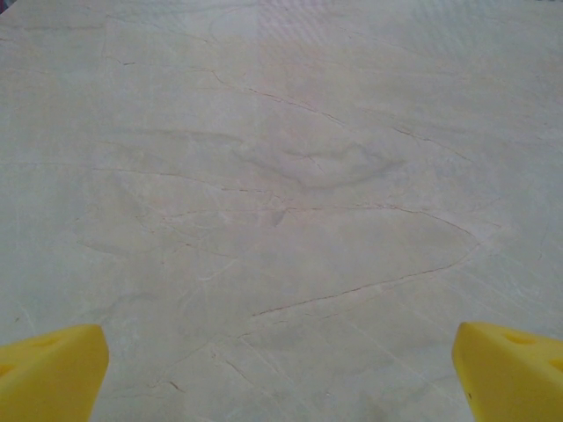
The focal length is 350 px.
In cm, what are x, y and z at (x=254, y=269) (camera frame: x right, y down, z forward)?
(-1.0, 2.7, 16.1)

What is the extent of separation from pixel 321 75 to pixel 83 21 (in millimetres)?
210

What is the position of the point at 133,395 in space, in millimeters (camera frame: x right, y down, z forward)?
(-54, 70, 130)

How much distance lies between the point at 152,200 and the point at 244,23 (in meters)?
0.198

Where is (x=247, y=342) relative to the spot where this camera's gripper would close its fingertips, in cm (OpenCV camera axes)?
(-1.3, 1.9, 4.9)

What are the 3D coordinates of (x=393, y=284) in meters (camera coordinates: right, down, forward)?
(0.054, 0.033, 0.159)

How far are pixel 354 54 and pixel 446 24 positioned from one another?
10.5 cm

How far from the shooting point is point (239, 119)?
22.3 cm

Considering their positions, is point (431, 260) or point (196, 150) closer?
point (431, 260)

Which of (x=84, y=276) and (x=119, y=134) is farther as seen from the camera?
(x=119, y=134)

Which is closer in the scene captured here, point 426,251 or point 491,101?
point 426,251

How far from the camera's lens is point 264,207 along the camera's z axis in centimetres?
18.2

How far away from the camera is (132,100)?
23.1 cm

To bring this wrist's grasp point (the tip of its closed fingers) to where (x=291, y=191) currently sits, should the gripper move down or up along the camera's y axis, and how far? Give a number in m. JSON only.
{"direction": "up", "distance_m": 0.047}

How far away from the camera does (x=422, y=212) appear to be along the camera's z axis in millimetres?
183

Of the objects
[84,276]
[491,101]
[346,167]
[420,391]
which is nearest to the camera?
[420,391]

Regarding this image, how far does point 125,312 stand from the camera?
5.82 inches

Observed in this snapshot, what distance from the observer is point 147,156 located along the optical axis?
20.1 centimetres

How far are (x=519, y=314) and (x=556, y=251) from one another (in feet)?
0.150

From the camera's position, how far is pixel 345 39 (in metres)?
0.286

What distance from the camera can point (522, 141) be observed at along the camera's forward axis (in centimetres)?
21.8

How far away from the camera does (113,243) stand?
167 mm

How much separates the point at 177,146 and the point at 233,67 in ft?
0.294

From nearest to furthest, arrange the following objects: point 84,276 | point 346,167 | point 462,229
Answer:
point 84,276 < point 462,229 < point 346,167

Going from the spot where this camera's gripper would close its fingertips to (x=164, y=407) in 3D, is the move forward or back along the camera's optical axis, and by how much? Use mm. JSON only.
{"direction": "forward", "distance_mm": 35}

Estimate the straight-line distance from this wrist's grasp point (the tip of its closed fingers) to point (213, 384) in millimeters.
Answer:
57

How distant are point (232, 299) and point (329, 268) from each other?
47 mm
